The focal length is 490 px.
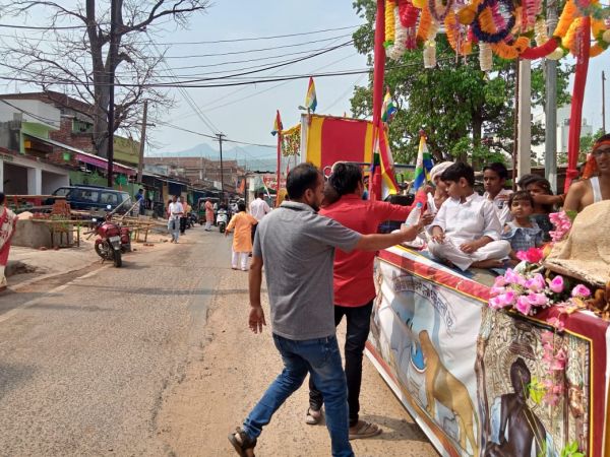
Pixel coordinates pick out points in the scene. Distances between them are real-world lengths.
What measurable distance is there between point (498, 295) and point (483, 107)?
52.0ft

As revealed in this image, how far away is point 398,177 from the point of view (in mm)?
10055

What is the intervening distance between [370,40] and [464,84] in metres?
4.11

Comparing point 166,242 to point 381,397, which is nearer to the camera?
point 381,397

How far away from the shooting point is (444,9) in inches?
138

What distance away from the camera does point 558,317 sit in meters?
1.92

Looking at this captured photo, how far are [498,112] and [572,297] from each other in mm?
16206

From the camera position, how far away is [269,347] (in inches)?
212

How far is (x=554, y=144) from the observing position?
8.70 m

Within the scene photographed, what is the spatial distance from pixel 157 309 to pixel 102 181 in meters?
26.4

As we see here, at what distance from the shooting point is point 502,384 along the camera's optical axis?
2271mm

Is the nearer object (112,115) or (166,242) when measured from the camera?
(166,242)

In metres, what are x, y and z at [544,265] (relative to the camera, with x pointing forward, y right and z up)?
(2.21, 1.08, -0.17)

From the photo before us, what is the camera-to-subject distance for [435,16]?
3.56 meters

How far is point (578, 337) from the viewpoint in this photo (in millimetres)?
1823

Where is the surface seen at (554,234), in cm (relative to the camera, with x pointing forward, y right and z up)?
(258, 131, -3)

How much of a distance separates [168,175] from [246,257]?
123ft

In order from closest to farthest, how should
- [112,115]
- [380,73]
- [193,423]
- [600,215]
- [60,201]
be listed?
[600,215] < [193,423] < [380,73] < [60,201] < [112,115]

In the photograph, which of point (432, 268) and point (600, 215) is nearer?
point (600, 215)

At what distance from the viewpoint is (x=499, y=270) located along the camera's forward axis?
3.02 m

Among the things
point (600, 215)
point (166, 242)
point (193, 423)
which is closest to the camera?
point (600, 215)

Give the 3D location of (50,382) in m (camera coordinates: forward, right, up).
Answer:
(4.17, -2.16, -1.31)

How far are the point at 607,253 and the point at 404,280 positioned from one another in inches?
66.2
